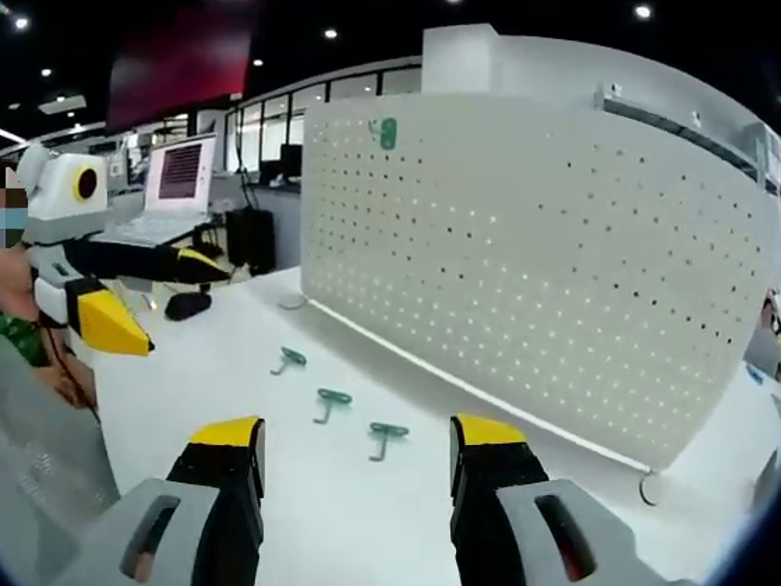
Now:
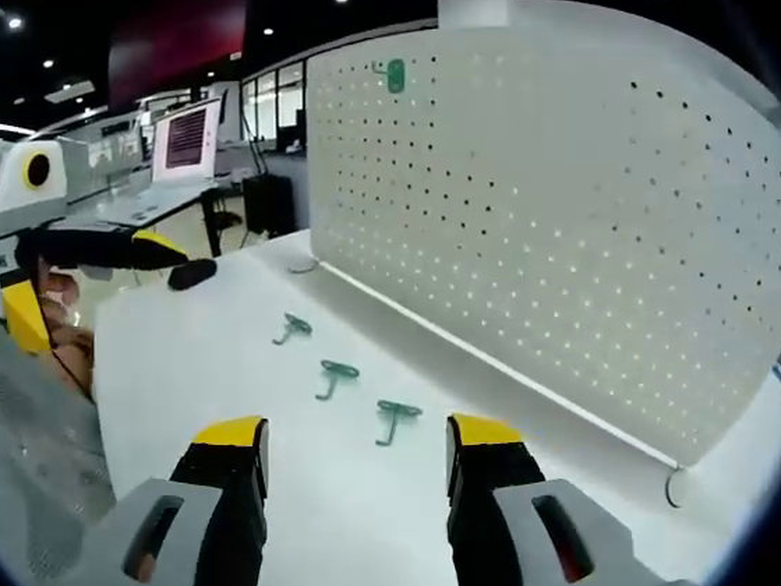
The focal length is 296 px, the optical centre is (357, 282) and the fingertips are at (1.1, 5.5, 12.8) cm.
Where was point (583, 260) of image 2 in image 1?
[547, 297]
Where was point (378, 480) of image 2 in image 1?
[373, 495]
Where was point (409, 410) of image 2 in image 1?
[397, 430]
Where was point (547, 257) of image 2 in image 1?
[516, 296]
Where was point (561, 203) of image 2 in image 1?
[528, 250]
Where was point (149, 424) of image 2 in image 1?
[157, 444]
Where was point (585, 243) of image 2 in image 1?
[548, 283]
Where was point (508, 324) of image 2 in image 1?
[482, 354]
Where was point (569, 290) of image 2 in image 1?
[536, 324]
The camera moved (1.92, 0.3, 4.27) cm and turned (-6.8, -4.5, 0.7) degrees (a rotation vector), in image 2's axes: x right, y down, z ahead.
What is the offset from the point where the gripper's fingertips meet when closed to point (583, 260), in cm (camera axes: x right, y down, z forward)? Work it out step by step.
Match in image 1: (547, 297)
Lens distortion: too large to triangulate
Depth by eye ≈ 20.8 cm
Right of the camera ≈ 20.4 cm
Down from the camera ≈ -2.0 cm
From the fingertips = (right, down, depth) - fingertips = (20.4, -2.0, 20.8) - (1.1, 5.5, 12.8) = (19.3, -7.5, 8.0) cm
If I closed now, would that point be between the fingertips? no
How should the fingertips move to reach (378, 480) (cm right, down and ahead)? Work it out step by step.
Match in image 1: (373, 495)
Lens distortion: too large to triangulate
Depth by eye ≈ 20.8 cm
Right of the camera ≈ 1.8 cm
Down from the camera ≈ 16.7 cm
From the fingertips = (right, down, depth) - fingertips = (1.8, 16.7, 20.8) - (1.1, 5.5, 12.8) = (0.7, 11.2, 8.0) cm
If I closed now, would that point be between the fingertips? no
